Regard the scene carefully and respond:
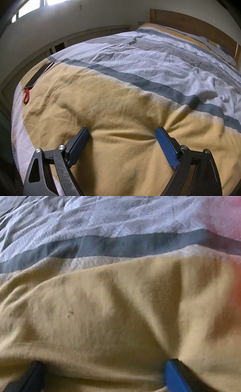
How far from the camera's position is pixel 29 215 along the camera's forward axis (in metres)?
0.268

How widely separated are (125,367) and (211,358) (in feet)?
0.151

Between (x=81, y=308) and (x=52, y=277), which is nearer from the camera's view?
(x=81, y=308)

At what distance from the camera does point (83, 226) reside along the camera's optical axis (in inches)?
7.66

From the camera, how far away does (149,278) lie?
0.407ft

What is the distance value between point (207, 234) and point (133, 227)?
0.223 ft

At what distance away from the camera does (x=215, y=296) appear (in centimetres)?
10.5

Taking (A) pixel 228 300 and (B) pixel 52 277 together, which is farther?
(B) pixel 52 277

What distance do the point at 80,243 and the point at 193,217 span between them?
0.360 feet

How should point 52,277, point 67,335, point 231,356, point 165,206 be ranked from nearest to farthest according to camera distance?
point 231,356 < point 67,335 < point 52,277 < point 165,206

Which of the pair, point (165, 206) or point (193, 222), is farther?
point (165, 206)

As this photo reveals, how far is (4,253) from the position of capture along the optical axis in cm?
21.8

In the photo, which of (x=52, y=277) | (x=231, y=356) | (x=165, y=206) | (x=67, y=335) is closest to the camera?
(x=231, y=356)

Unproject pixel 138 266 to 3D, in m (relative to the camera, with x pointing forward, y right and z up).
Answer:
(0.133, 0.013, 0.020)

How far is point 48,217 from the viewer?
9.41 inches

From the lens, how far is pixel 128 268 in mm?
133

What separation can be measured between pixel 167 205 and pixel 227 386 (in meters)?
0.181

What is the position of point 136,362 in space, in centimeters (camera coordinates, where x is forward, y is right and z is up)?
(9.7, 0.9, -3.6)

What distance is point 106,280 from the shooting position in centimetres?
13.1

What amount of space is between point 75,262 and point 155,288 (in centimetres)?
7.4

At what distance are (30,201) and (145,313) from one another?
36.3 centimetres

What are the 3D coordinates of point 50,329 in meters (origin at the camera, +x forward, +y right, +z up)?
(0.117, -0.046, -0.023)

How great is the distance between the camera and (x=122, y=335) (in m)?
0.107
